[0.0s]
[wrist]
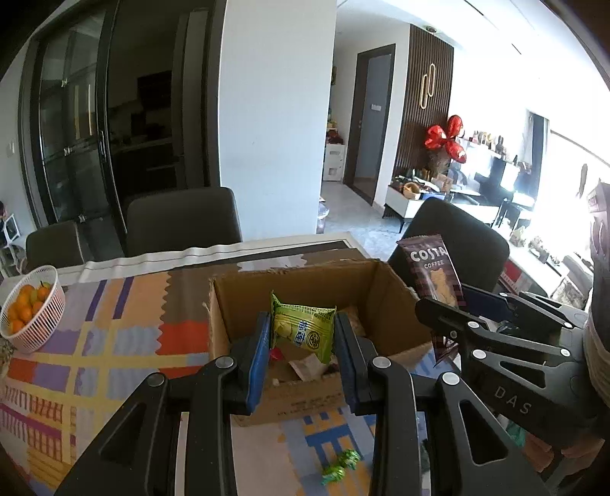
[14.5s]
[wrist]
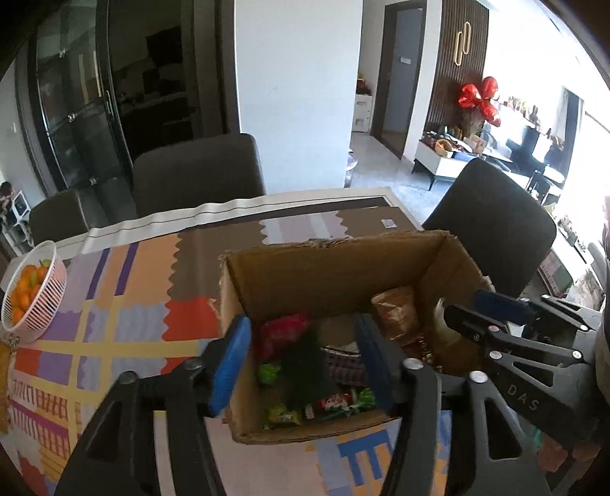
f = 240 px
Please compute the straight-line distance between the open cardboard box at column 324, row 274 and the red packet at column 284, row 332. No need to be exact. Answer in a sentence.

In the real scene, the open cardboard box at column 324, row 274 and the red packet at column 284, row 332 are separated by 0.08 m, point to point.

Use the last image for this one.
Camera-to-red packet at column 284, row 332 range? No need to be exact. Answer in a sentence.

The red packet at column 284, row 332 has a depth from the camera of 0.25 m.

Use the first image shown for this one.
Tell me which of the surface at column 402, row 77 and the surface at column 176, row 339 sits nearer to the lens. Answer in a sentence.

When the surface at column 402, row 77 and the surface at column 176, row 339 are compared by distance to the camera, the closer is the surface at column 176, row 339.

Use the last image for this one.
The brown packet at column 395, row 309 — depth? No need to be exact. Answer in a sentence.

The brown packet at column 395, row 309 sits 0.26 m from the camera.

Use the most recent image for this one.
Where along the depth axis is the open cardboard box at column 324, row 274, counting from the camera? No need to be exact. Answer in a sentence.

From the lens, the open cardboard box at column 324, row 274 is about 0.23 m away.

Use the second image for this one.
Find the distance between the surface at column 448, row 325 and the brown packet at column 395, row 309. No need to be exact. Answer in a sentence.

The direct distance between the surface at column 448, row 325 and the brown packet at column 395, row 309 works out to 0.11 m.

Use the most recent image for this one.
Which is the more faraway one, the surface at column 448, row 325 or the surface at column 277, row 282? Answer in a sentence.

Of the surface at column 448, row 325 and the surface at column 277, row 282, the camera is farther from the surface at column 277, row 282.

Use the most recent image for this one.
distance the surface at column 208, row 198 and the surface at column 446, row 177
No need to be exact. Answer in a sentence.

The straight-line distance between the surface at column 208, row 198 and the surface at column 446, row 177 is 2.22 m.

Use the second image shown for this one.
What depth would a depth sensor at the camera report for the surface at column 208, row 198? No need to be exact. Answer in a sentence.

The depth at the surface at column 208, row 198 is 0.57 m.

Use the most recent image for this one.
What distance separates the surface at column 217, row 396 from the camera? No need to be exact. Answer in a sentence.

Seen from the camera, the surface at column 217, row 396 lies at a depth of 0.07 m.

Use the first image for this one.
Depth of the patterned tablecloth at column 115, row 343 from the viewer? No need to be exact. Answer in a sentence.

The patterned tablecloth at column 115, row 343 appears at a camera distance of 0.31 m.

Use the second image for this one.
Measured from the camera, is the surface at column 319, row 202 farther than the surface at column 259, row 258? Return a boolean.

true

